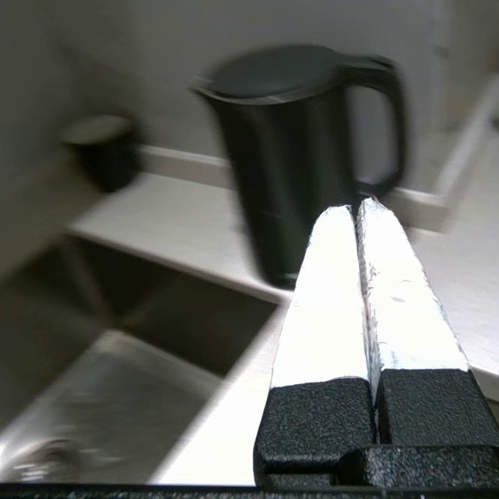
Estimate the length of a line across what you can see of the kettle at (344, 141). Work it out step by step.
Real span: about 17.7 cm
Edges: (235, 182), (405, 120)
Span in pixels = sqrt((405 - 235)^2 + (182 - 120)^2) = 181 px
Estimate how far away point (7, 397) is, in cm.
68.2
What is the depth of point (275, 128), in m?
0.41
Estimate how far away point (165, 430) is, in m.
0.66
